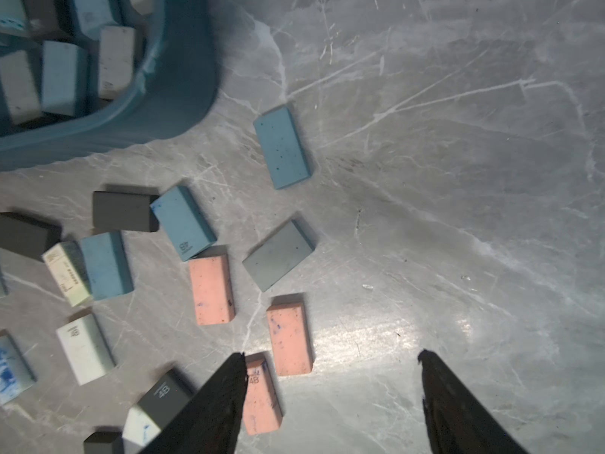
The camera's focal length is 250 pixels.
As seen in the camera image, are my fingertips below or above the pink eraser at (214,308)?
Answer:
below
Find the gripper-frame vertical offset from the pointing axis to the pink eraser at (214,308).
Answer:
4.2 centimetres down
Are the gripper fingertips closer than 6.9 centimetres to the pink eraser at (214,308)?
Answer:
no
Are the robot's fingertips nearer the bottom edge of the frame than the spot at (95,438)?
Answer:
no
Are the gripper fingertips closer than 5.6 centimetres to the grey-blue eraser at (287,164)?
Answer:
no
